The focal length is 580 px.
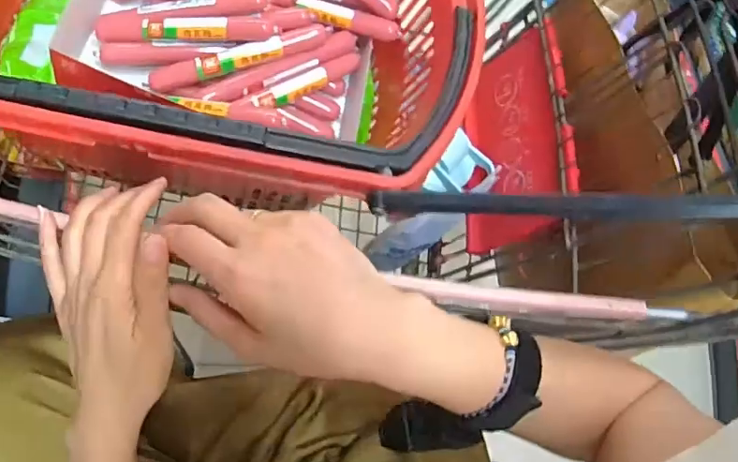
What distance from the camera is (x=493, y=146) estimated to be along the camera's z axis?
2.047ft

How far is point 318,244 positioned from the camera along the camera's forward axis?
30.4cm

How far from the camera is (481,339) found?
12.53 inches

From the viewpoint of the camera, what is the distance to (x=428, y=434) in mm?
346

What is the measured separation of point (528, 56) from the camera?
0.59 m

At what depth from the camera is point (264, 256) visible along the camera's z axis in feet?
0.93

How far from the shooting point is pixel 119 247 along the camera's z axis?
31.1cm

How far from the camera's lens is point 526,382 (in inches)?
12.71

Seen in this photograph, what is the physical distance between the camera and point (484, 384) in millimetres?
310
